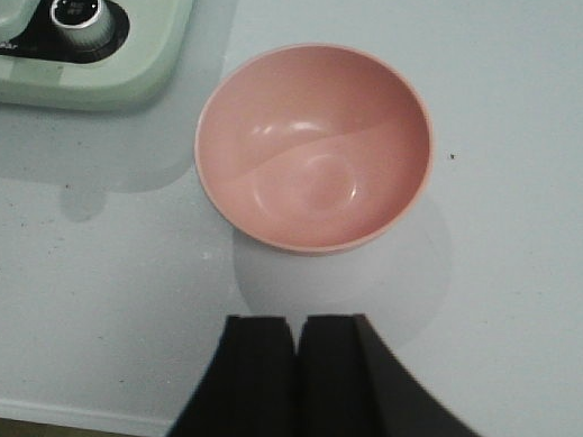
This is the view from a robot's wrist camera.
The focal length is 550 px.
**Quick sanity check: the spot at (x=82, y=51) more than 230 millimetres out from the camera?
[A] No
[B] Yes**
[B]

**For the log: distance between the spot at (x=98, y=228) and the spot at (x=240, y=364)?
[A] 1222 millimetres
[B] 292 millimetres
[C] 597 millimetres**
[B]

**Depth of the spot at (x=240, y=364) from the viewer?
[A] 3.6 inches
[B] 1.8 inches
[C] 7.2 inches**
[A]

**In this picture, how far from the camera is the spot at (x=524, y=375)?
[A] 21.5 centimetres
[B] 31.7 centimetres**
[B]

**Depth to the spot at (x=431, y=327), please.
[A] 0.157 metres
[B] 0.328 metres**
[B]

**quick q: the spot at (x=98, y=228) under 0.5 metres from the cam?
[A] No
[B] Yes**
[B]

